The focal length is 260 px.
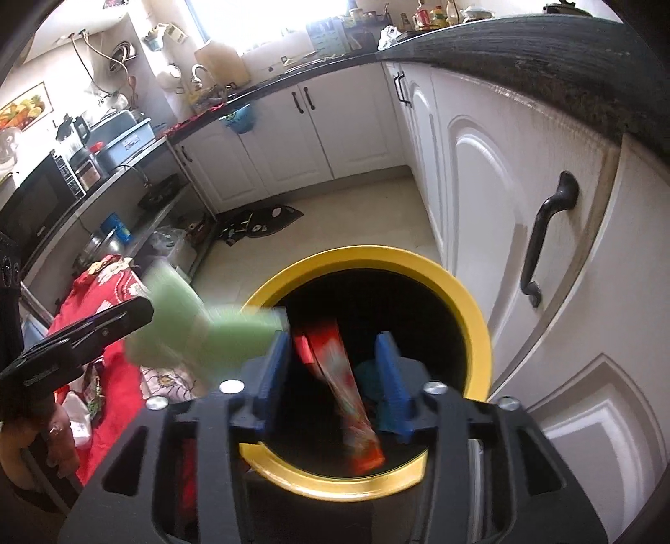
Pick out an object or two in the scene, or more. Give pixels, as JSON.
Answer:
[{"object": "red wrapper", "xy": [339, 376]}]

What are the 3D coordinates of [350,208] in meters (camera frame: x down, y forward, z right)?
(-0.348, 1.316, 0.090)

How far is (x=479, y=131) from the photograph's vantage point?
224 mm

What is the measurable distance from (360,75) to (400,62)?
0.52 metres

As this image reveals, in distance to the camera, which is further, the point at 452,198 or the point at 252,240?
the point at 252,240

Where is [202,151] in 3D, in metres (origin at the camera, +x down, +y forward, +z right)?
(-0.728, 1.253, -0.774)

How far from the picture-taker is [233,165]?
1.33 metres

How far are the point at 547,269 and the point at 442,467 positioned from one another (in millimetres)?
184

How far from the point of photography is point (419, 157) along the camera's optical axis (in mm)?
802

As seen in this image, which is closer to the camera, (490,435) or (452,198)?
(490,435)

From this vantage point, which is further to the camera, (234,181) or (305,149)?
(234,181)

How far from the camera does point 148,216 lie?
3.959 feet

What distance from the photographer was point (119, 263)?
49.4 cm

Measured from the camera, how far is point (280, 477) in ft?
0.51

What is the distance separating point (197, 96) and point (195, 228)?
1035 millimetres

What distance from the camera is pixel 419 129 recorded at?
0.65 metres

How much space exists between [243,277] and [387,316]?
3.347ft

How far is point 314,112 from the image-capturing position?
109.1 cm
